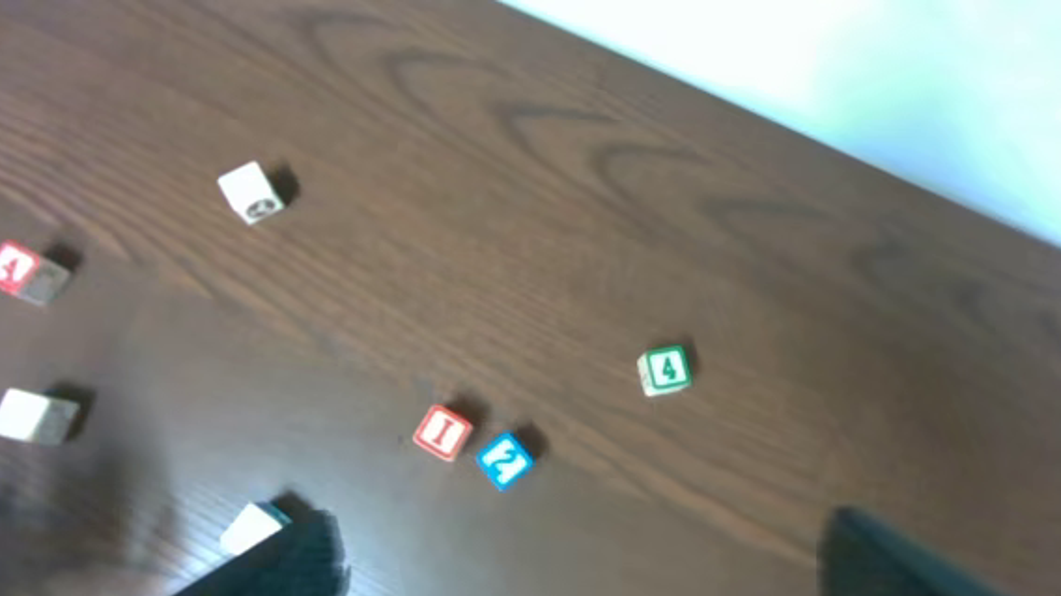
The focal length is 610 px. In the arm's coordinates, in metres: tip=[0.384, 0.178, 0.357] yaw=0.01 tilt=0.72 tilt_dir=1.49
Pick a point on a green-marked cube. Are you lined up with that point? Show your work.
Green-marked cube: pixel (662, 363)
Where the gripper would land, going straight down: (534, 520)
Gap right in the picture: about 0.091 m
Gap up in the picture: about 0.113 m
Picture right, in the arm's axes = (cos(yaw), sin(yaw)) = (cos(0.01), sin(0.01)) = (1.000, 0.010)
Picture up, in the arm's axes = (-sin(yaw), cos(yaw)) = (-0.010, 1.000)
Move = gap right * picture right + gap up * picture up = 0.091 * (1.000, 0.010) + 0.113 * (-0.010, 1.000) = (0.090, 0.114) m
New position = tip + move = (0.384, 0.178) + (0.090, 0.114) = (0.474, 0.292) m
Length of the move = sqrt(0.090^2 + 0.114^2) = 0.145 m
Lined up (within 0.02 m)? 0.145 >= 0.02, so no
